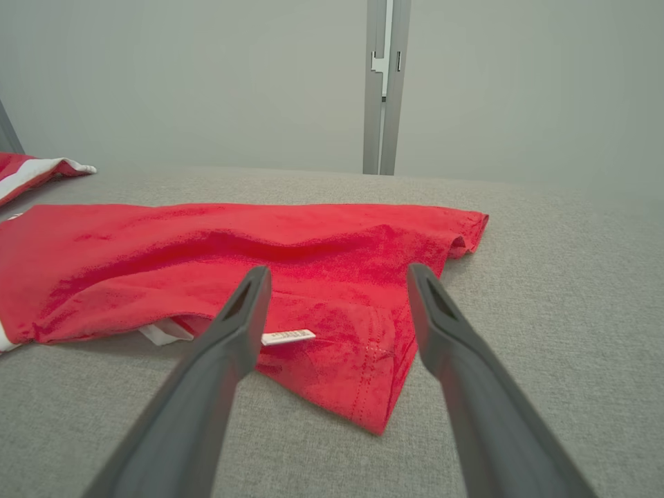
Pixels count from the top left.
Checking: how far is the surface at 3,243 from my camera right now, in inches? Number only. 11.5
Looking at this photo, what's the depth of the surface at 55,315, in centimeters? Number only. 24.1
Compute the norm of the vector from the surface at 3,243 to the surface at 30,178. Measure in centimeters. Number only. 19.0
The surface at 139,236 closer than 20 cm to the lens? no
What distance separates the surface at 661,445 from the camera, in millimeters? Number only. 181
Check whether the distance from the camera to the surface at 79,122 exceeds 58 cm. yes
